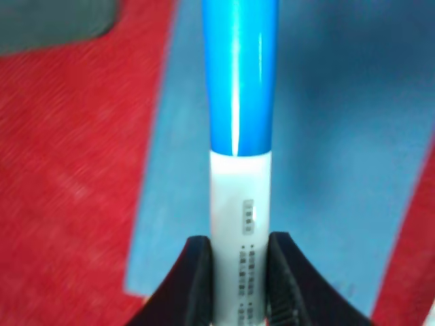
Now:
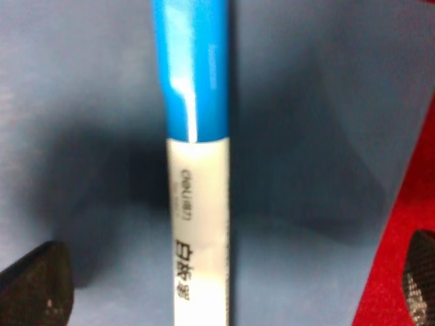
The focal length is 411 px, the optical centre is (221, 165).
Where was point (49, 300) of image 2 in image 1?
on the gripper
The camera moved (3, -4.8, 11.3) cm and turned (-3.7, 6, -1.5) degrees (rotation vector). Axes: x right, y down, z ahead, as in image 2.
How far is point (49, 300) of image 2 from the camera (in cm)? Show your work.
Match in image 1: it moves with the camera, so can't triangulate
Estimated depth ≈ 10.9 cm
